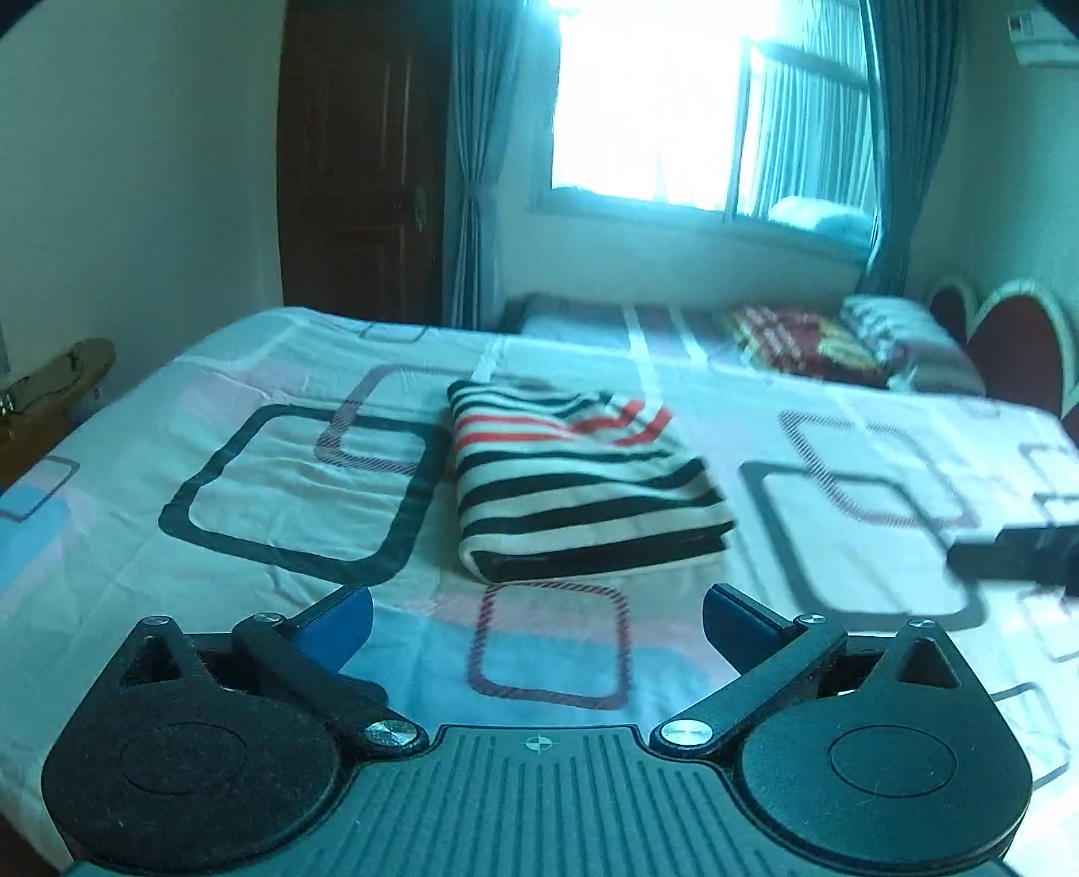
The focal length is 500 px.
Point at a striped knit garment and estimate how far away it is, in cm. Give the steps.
Location: (571, 485)
Edges: (456, 484), (704, 466)
Span in the image = sqrt((704 - 456)^2 + (484 - 466)^2) = 249 px
True span: about 21.3 cm
Distance from the camera = focal length * true span / span in the image = 500 * 21.3 / 249 = 42.8 cm
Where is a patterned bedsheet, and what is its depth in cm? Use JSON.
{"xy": [278, 464], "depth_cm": 46.2}
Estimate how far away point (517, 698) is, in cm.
28.8
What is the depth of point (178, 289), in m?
1.498
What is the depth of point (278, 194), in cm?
188.6
